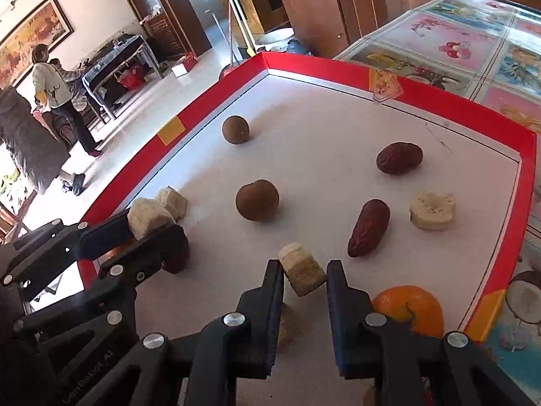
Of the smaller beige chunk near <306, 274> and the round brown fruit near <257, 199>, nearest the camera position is the smaller beige chunk.
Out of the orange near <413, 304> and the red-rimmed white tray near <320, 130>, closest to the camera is the orange.
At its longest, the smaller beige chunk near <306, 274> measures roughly 2cm.
